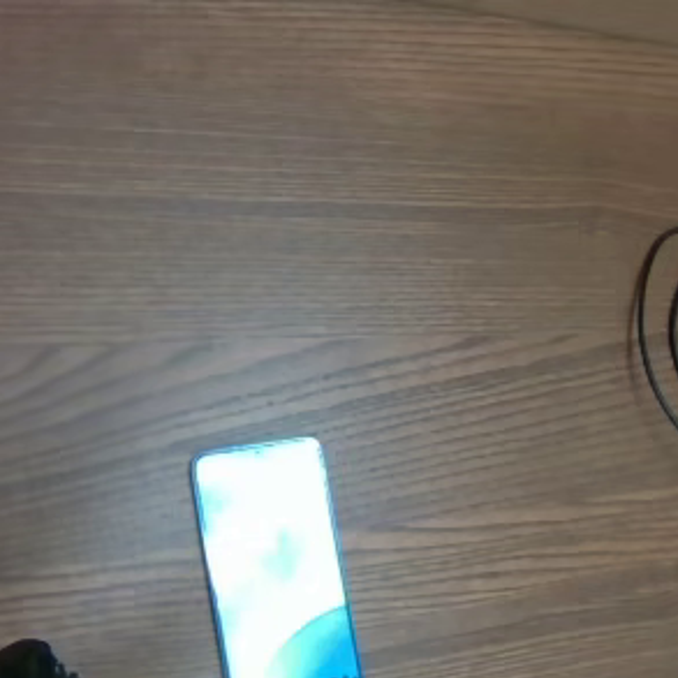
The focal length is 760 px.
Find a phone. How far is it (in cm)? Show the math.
Location: (269, 533)
Opposite edges: (211, 596), (341, 573)
Size in pixels = √((341 - 211)² + (596 - 573)²) = 132 px
True size ≈ 7.4 cm
Distance = focal length · true size / size in pixels = 760 · 7.4 / 132 = 42.6 cm
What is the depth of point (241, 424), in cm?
44.4
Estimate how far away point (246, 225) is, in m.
0.468
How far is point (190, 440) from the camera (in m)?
0.431
